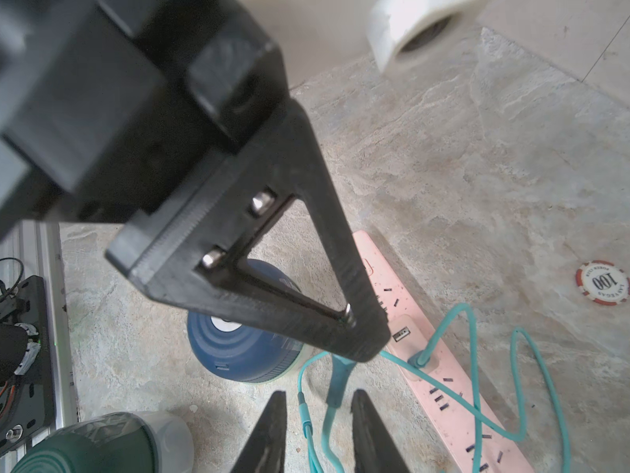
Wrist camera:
Which one's nearer to the gripper jaws — the dark blue grinder or the tape roll? The dark blue grinder.
How far does the hand need to go straight ahead to be even with the poker chip? Roughly is fine. Say it as you would aloud. Fifteen centimetres.
